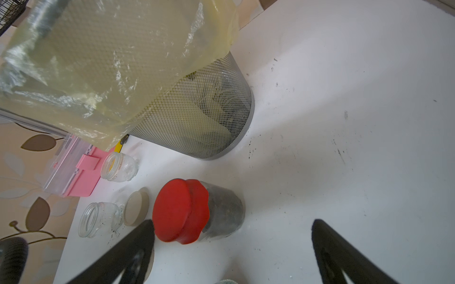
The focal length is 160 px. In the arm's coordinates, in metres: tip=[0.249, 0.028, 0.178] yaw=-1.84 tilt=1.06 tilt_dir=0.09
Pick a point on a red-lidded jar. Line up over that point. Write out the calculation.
Red-lidded jar: pixel (197, 211)
Spot straight below the gripper: (295, 231)
Gap right in the image ≈ -0.080 m
Gap up in the image ≈ 0.017 m
Image right, in the arm's axes = (cos(yaw), sin(yaw)) = (cos(-1.84), sin(-1.84)) = (-0.266, -0.964)
Image up, in the arm's axes = (-sin(yaw), cos(yaw)) = (0.964, -0.266)
Move = gap right × image right + gap up × image up = -0.080 × (-0.266, -0.964) + 0.017 × (0.964, -0.266) = (0.038, 0.073) m
Goal = tip + move = (0.249, 0.028) + (0.038, 0.073) = (0.287, 0.101) m
Distance to move = √(0.038² + 0.073²) = 0.082 m
Lined up before moving (within 0.02 m)? 0.082 ≥ 0.02, so no
